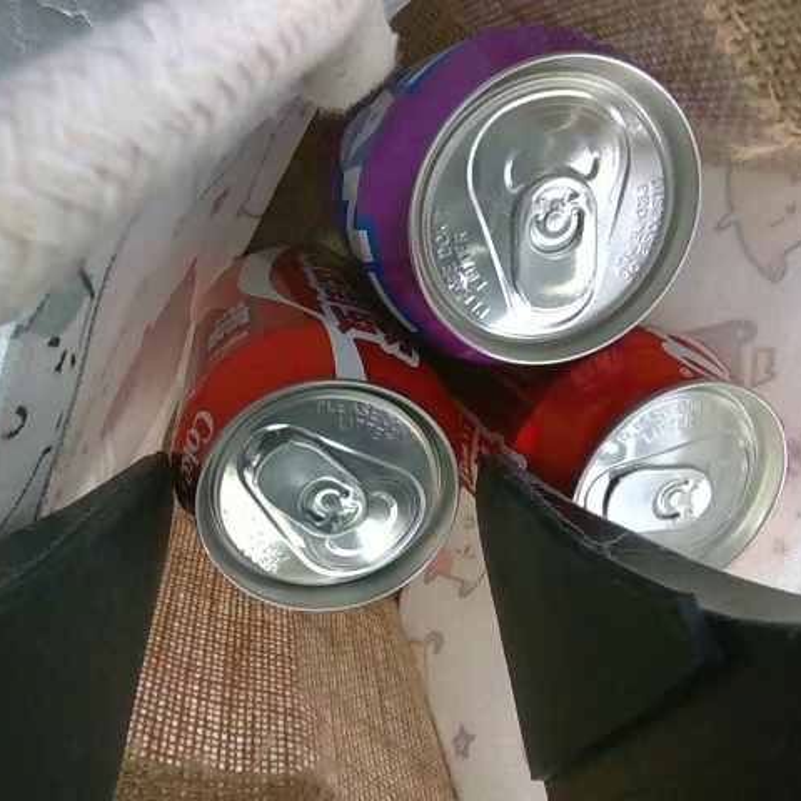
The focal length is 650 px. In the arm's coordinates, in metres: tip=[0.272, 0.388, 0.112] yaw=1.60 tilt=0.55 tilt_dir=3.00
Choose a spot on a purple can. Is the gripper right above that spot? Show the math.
Purple can: pixel (518, 192)
Where the gripper would land: (322, 476)
Error right in the picture ≈ 0.032 m
Error up in the picture ≈ 0.063 m
Picture right, in the arm's axes = (cos(yaw), sin(yaw)) = (cos(1.60), sin(1.60)) = (-0.029, 1.000)
Picture up, in the arm's axes = (-sin(yaw), cos(yaw)) = (-1.000, -0.029)
Move = error right × picture right + error up × picture up = 0.032 × (-0.029, 1.000) + 0.063 × (-1.000, -0.029) = (-0.064, 0.030) m
Target = tip + move = (0.272, 0.388) + (-0.064, 0.030) = (0.208, 0.418) m
Distance to move = √((-0.064)² + 0.030²) = 0.071 m
Lined up (within 0.02 m)? 0.071 ≥ 0.02, so no
